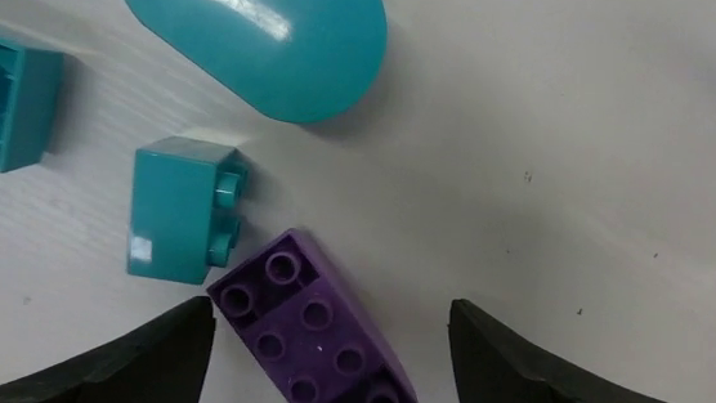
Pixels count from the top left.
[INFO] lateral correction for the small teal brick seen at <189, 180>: 3.2 centimetres to the left.
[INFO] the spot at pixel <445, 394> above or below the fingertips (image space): Below.
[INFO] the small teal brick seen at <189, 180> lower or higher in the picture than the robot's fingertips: Higher.
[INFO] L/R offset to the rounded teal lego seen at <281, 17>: 0.9 centimetres to the left.
